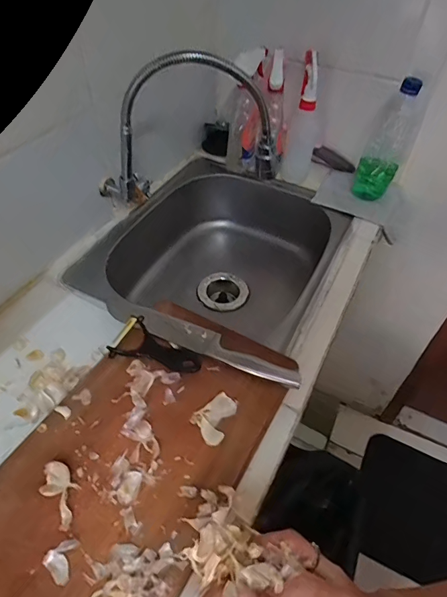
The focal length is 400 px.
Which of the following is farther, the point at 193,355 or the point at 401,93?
the point at 401,93

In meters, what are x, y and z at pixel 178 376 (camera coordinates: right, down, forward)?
(-0.056, 0.097, 0.497)

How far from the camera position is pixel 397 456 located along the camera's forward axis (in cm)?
141.0

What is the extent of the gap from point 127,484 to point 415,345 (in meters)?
1.14

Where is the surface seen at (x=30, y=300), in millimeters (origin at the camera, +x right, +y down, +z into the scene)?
(-300, 4, 621)

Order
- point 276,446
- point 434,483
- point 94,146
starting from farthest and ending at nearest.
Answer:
1. point 434,483
2. point 94,146
3. point 276,446

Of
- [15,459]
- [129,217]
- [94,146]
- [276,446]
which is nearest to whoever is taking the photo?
[15,459]

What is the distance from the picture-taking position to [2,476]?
1.364 ft

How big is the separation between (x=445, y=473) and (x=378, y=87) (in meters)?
1.27

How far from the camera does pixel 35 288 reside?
25.07 inches

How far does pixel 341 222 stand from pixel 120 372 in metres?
0.52

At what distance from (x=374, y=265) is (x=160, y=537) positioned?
0.88 meters

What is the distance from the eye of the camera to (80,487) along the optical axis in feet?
1.34

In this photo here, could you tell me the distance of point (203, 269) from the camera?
97.0 cm

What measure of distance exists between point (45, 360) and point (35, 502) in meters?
0.20

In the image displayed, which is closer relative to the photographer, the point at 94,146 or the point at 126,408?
the point at 126,408

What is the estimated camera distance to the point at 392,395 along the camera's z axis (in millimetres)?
1451

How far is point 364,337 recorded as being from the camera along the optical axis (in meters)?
1.31

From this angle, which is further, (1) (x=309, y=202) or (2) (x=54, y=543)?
(1) (x=309, y=202)

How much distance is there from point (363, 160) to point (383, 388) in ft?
3.05

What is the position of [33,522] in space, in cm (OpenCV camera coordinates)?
(-18.5, 21.7, 38.8)

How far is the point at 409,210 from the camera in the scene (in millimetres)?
839

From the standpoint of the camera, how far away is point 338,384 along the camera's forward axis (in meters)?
1.46
